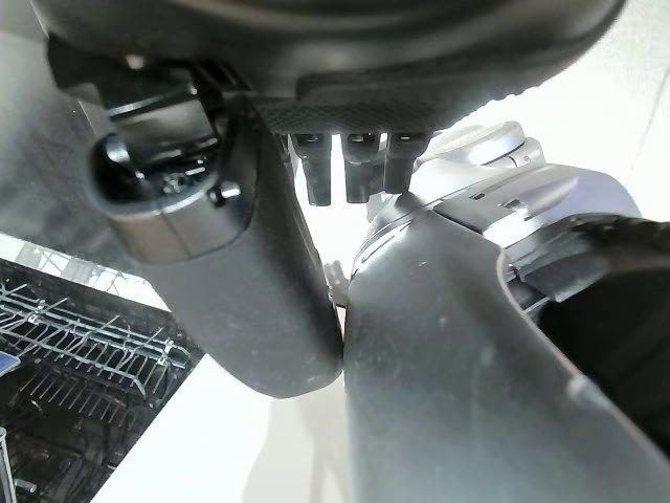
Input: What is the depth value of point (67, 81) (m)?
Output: Around 0.042 metres
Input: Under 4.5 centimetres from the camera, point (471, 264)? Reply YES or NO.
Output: NO
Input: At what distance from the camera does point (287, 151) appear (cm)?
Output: Around 12.9 centimetres
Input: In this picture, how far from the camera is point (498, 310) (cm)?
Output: Around 6.5 centimetres
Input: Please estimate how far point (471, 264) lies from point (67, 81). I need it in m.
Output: Around 0.083 metres
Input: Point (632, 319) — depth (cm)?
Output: Around 7.4 centimetres
